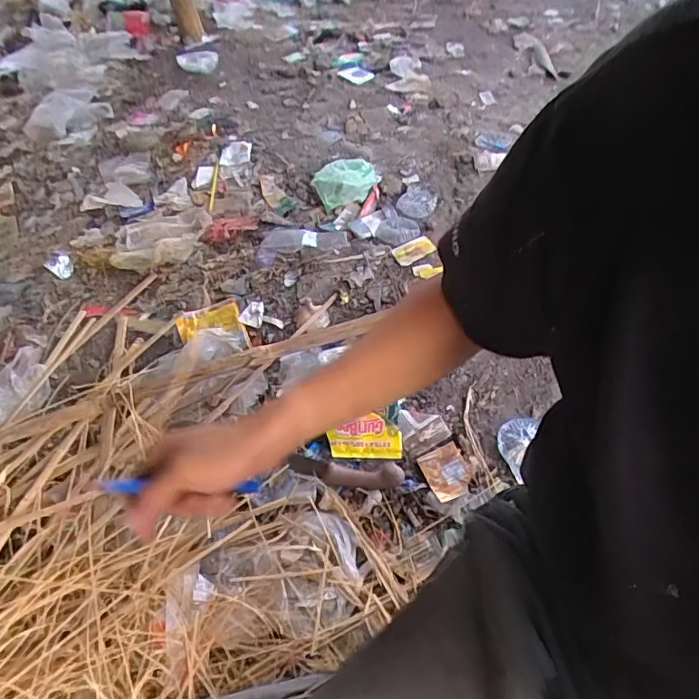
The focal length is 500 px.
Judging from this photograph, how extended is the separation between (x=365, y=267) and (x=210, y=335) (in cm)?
35.2

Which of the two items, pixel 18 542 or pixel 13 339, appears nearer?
pixel 18 542

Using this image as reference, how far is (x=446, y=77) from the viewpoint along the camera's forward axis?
1.590 metres

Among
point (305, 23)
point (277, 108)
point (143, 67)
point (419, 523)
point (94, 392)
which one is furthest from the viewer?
point (305, 23)

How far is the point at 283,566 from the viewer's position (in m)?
0.767

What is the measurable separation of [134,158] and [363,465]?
1.004 metres

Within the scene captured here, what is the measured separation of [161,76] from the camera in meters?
1.533

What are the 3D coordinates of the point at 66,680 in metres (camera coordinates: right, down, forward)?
(-0.375, 0.439, 0.669)

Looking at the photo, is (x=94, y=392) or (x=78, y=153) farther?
(x=78, y=153)

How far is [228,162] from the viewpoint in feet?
4.344

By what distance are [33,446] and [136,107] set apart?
1.057 metres

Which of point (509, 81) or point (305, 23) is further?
point (305, 23)

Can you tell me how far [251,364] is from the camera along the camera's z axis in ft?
3.050

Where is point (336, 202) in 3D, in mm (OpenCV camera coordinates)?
(-31, -349, 1196)

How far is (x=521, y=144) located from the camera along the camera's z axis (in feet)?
0.967

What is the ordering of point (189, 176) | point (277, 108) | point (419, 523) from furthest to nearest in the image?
point (277, 108)
point (189, 176)
point (419, 523)

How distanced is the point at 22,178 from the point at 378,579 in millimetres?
1355

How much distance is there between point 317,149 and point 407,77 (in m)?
0.458

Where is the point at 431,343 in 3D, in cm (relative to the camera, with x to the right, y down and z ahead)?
(7.4, -0.5, 45.3)

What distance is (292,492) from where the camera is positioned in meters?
0.832

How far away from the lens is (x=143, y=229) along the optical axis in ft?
3.805

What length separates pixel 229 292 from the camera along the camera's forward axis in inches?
42.28

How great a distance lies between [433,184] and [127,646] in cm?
111.1
